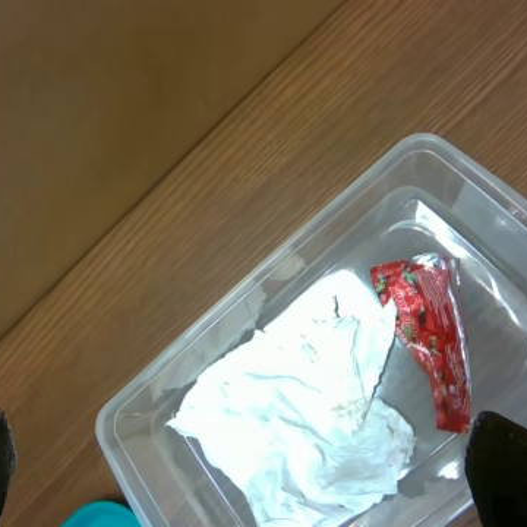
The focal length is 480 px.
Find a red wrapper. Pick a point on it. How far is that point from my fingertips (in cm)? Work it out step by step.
Where the fingertips would meet: pixel (236, 435), depth: about 9.5 cm
Red wrapper: pixel (415, 283), depth: about 37.0 cm
Forward = object depth - fingertip depth = 37.0 - 9.5 = 27.5 cm
Right of the fingertips: about 13.8 cm
Down from the fingertips: about -1.7 cm
Total distance = sqrt(forward^2 + right^2 + down^2) = sqrt(27.5^2 + 13.8^2 + (-1.7)^2) = 30.8 cm
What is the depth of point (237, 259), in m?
0.450
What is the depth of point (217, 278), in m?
0.453
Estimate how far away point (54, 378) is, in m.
0.488
